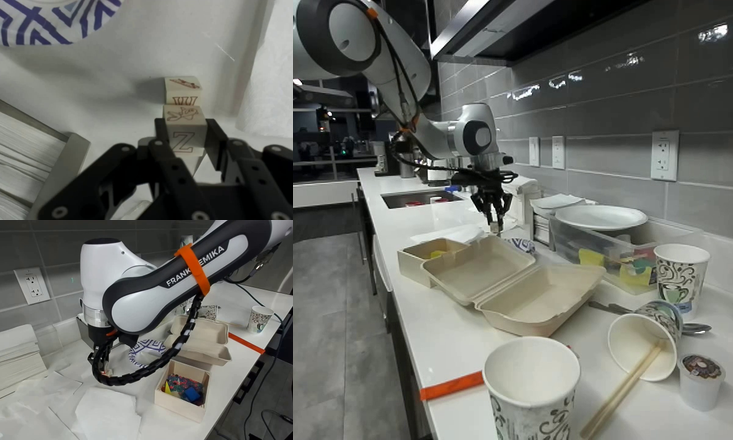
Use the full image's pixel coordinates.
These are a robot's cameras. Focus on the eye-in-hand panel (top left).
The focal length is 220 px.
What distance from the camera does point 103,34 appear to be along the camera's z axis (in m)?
0.190

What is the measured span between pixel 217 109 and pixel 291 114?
6.3 cm

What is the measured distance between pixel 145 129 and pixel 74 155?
0.077 m

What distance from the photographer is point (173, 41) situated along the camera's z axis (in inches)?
7.60

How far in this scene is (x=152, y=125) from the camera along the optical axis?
0.776ft

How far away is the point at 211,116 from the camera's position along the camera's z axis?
9.04 inches

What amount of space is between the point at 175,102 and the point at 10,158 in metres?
0.146

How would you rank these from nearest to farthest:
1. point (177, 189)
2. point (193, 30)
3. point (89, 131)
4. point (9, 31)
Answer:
point (177, 189) < point (9, 31) < point (193, 30) < point (89, 131)

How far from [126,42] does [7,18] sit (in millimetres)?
89

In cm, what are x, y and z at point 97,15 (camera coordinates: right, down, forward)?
(-3.3, -6.3, 14.9)

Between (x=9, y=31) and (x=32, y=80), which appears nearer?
(x=9, y=31)

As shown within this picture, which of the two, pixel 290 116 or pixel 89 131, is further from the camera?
pixel 89 131

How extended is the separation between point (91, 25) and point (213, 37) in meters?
0.102

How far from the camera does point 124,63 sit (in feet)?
0.666

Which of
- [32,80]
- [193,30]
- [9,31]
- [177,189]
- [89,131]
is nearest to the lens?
[177,189]

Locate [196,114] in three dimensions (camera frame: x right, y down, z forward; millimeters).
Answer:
(38, 4, 168)

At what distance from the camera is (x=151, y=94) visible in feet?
0.716

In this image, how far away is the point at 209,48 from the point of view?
7.70 inches

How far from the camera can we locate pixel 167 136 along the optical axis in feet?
0.450

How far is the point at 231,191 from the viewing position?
93mm

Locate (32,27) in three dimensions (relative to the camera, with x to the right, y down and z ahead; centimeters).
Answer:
(-8.1, -5.9, 15.8)

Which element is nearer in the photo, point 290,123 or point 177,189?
point 177,189
